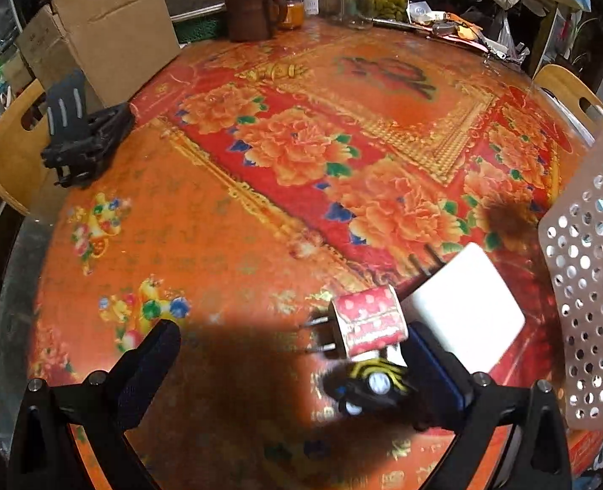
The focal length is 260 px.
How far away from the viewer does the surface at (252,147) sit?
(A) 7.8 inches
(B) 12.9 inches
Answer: A
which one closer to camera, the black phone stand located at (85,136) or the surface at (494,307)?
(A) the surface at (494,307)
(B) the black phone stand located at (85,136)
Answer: A
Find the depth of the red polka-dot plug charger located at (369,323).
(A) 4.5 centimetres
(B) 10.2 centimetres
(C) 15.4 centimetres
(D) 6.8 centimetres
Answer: B
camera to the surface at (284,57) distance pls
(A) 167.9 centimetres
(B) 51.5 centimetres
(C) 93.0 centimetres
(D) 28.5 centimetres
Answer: D
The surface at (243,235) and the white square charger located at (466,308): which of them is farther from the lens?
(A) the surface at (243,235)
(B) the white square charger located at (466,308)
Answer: A
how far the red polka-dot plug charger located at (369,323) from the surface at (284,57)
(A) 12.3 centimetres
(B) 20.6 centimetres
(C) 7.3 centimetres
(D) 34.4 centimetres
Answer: D
